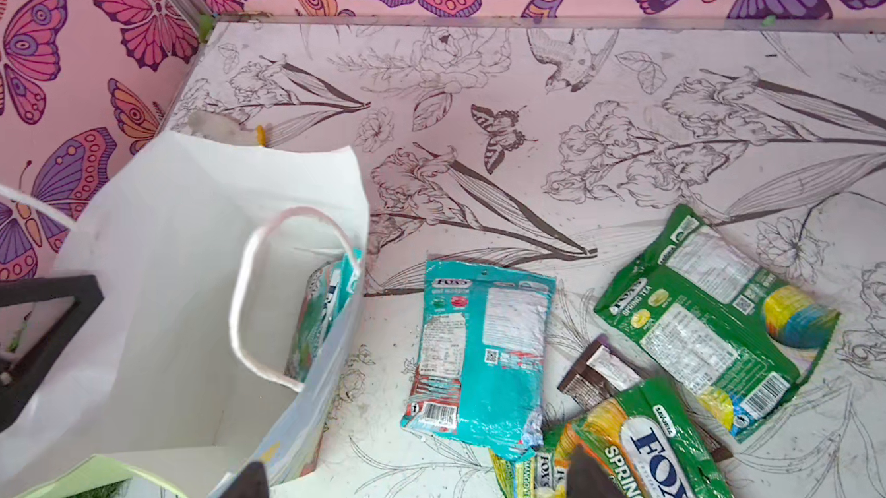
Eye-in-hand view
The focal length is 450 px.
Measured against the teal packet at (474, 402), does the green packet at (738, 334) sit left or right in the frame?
right

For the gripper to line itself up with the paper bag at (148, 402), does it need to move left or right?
left

